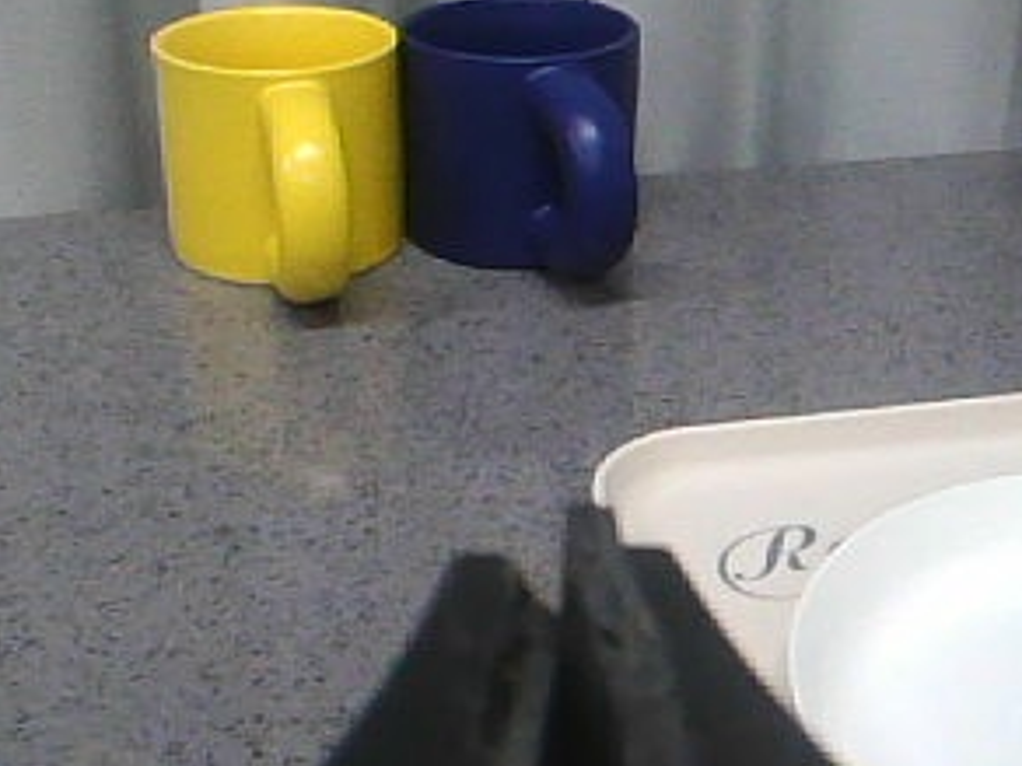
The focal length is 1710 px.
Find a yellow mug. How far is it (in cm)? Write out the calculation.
Pixel: (281, 113)
Endpoints: (161, 157), (396, 151)
Size in the image = √((396 − 161)² + (157 − 151)²) = 235 px
Physical size ≈ 8.4 cm
Depth = focal length × physical size ÷ size in the image = 1710 × 8.4 ÷ 235 = 61.1 cm
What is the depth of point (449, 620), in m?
0.108
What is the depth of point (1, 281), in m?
0.622
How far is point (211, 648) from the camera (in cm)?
41.6
